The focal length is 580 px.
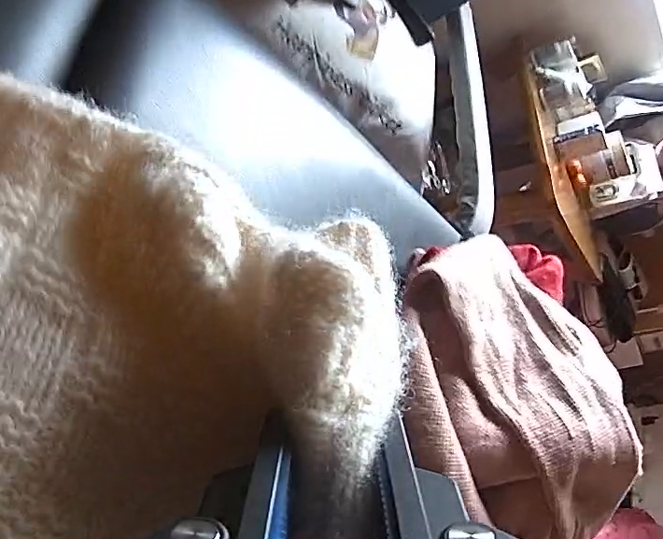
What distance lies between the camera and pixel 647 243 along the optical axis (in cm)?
203.2

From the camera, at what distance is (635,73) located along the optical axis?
1429 mm

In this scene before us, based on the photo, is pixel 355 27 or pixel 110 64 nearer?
pixel 110 64

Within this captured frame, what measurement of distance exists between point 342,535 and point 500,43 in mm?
1459

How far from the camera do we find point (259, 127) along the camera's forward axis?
40.0cm

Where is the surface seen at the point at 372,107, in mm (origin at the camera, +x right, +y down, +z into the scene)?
(57, -227, 785)

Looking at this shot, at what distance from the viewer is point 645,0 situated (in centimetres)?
121.0

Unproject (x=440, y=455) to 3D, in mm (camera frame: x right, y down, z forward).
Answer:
(81, 139, 408)

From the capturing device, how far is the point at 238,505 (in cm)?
9.1

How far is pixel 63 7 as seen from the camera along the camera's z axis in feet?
0.90

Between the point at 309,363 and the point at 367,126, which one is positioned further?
the point at 367,126

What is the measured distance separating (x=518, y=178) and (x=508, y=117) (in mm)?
234

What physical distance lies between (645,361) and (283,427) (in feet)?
9.31

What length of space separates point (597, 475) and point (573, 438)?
45 mm

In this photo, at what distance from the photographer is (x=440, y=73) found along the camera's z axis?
958 mm

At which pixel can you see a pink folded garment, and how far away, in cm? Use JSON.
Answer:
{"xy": [521, 367], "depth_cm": 48.3}

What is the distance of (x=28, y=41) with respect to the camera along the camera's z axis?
0.25 meters

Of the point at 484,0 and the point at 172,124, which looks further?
the point at 484,0
